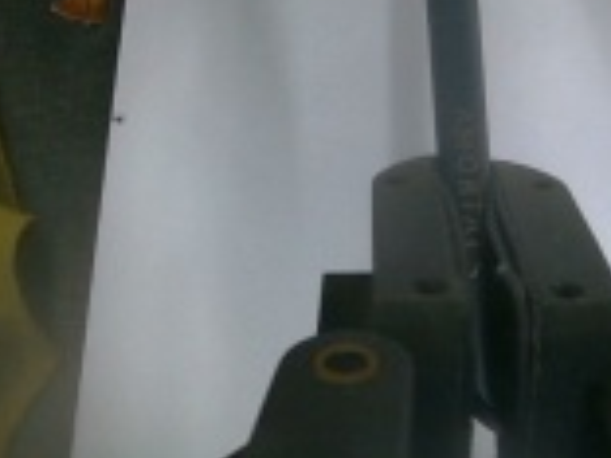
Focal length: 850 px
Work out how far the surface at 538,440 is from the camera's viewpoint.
7.4 centimeters

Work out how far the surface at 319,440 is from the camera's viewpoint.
6.3 centimeters

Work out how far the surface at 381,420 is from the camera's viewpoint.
6.4 centimeters

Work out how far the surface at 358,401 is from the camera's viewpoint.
6.6 centimeters

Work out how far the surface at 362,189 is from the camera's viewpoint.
17.9 centimeters

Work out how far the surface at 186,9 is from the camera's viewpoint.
20.5 centimeters

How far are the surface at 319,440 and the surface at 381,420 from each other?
0.5 centimeters

